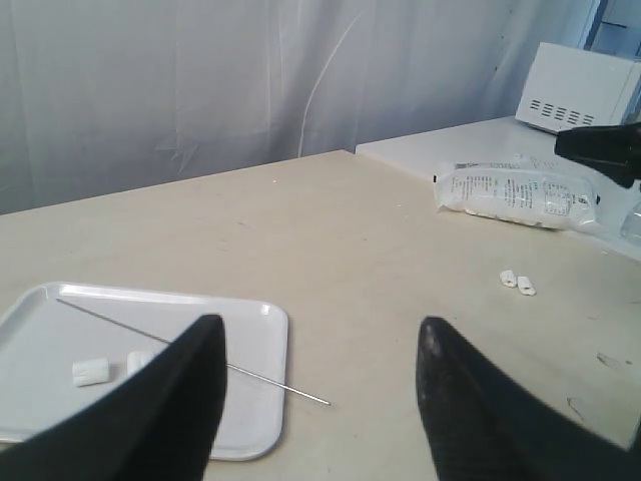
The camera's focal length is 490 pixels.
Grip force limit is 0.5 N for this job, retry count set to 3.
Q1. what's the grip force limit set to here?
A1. The grip force limit is 0.5 N.

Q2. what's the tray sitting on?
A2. a light tan tabletop

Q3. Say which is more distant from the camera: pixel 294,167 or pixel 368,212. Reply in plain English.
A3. Of pixel 294,167 and pixel 368,212, the one farther from the camera is pixel 294,167.

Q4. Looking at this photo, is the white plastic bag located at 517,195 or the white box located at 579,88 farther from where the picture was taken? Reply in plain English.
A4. Between the white plastic bag located at 517,195 and the white box located at 579,88, the greater distance from the camera belongs to the white box.

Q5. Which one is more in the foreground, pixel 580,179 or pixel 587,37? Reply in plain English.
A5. Of pixel 580,179 and pixel 587,37, the lower depth value goes to pixel 580,179.

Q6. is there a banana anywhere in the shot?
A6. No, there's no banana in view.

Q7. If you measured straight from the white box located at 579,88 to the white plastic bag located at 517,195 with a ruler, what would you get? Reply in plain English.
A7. Straight-line distance, the white box located at 579,88 to the white plastic bag located at 517,195: 80.3 centimeters.

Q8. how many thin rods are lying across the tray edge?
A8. just one

